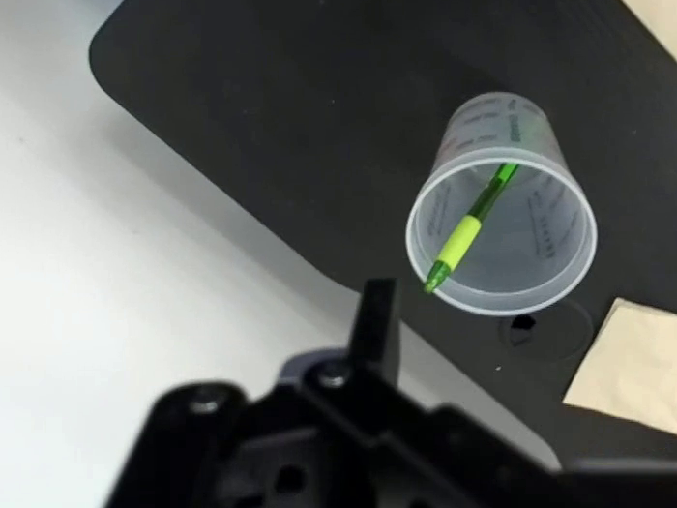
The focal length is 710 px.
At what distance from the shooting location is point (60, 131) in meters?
0.585

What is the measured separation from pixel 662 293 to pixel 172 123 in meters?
0.341

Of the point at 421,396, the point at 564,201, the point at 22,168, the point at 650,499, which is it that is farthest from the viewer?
the point at 421,396

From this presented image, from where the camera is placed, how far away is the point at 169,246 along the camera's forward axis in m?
0.598

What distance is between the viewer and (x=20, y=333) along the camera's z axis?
50.8 cm

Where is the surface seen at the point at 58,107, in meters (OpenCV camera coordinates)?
(-0.215, -0.115, 0.594)

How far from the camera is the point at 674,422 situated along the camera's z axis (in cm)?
52.4

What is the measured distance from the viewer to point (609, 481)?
0.293 ft

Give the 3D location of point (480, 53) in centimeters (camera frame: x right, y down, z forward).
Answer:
(8.0, -11.4, 39.3)

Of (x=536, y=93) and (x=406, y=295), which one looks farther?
(x=406, y=295)

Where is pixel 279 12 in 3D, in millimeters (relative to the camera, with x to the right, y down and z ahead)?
(-32, -136, 404)

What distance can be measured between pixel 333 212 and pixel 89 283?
194 mm

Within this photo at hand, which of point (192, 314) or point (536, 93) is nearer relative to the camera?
point (536, 93)

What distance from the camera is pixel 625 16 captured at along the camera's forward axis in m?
0.365

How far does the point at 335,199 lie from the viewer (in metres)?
0.467

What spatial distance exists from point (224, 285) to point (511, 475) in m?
0.540

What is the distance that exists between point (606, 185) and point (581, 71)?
0.078m

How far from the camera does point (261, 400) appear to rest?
0.398ft

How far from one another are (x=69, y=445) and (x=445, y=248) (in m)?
0.293

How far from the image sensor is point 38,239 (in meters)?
0.538

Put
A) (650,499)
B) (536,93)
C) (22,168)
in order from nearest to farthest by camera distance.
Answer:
(650,499) → (536,93) → (22,168)

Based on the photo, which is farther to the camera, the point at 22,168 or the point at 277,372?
the point at 277,372

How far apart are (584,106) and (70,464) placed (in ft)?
1.290
